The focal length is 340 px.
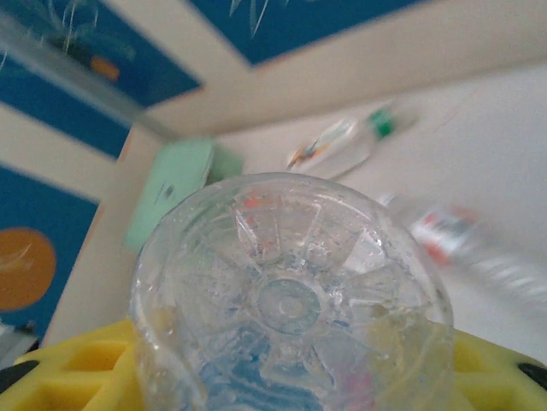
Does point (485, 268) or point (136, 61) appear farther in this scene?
point (136, 61)

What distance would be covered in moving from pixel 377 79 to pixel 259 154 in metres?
0.270

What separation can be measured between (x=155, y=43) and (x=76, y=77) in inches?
10.32

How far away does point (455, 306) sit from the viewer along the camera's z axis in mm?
375

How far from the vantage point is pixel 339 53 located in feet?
1.683

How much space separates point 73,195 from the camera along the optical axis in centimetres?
74.7

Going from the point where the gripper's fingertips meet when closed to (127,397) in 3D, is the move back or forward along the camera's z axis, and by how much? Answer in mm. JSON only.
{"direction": "back", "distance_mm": 36}

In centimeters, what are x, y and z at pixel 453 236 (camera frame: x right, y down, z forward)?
(18.8, 3.2, 34.6)

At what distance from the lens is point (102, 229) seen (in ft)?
2.607

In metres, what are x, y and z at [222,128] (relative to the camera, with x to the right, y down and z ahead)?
(-0.121, -0.189, 0.828)

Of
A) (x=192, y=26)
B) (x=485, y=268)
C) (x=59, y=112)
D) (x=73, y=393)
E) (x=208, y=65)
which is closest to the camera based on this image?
(x=73, y=393)

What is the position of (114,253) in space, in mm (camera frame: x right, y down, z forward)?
(-385, 118, 815)

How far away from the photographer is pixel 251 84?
2.093 ft

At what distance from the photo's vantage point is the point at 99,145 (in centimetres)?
79.2

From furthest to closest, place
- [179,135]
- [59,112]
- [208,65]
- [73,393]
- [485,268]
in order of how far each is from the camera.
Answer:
[179,135]
[59,112]
[208,65]
[485,268]
[73,393]

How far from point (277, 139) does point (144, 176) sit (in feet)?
1.315

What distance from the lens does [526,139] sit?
39.6 centimetres

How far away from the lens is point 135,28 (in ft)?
1.878

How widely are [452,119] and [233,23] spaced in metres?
0.351

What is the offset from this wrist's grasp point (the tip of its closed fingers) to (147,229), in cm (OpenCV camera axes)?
(-25.4, 1.6, 58.8)

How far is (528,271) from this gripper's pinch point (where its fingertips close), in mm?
315

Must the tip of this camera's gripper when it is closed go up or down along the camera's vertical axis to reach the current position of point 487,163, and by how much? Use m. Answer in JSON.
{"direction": "up", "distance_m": 0.085}

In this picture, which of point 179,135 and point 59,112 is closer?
point 59,112

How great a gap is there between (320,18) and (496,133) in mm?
277

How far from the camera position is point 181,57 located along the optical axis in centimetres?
61.6

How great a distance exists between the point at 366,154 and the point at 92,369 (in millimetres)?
504
